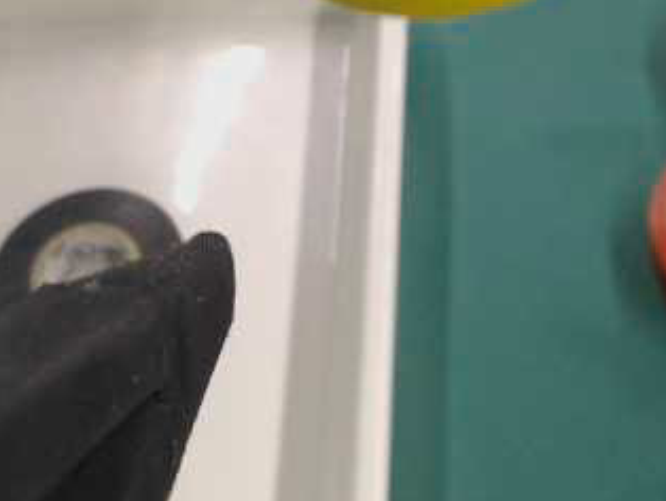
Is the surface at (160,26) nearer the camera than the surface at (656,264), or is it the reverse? The surface at (656,264).
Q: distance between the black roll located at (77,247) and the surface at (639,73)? 21.2 centimeters.
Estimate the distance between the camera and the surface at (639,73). 49.3 centimeters.
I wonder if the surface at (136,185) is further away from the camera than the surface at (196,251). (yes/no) Yes.
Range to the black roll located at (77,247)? 47.5 centimeters.
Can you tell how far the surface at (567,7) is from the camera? 51.4 centimeters.
